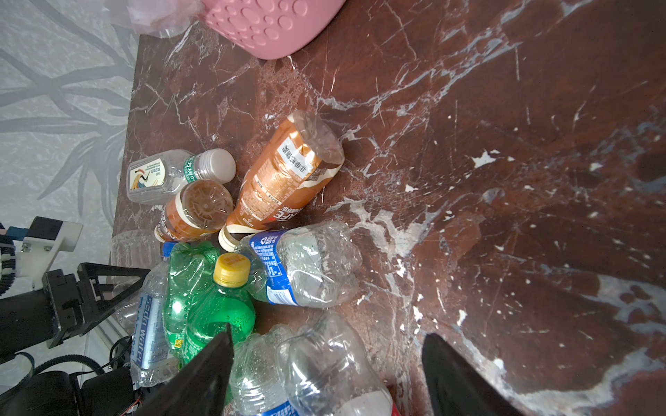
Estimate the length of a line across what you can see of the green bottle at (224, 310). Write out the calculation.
True size ≈ 5.8 cm
Edges: (191, 306), (255, 315)
Size in pixels = √((255 - 191)² + (315 - 306)²) = 65 px
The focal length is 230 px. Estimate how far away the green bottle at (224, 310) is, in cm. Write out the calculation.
Distance from the camera = focal length · true size / size in pixels = 230 · 5.8 / 65 = 20.5 cm
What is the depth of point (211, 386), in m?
0.077
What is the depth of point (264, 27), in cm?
22.4
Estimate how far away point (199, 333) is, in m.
0.203
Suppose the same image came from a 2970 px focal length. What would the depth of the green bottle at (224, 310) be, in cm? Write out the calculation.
Distance from the camera = focal length · true size / size in pixels = 2970 · 5.8 / 65 = 265.0 cm
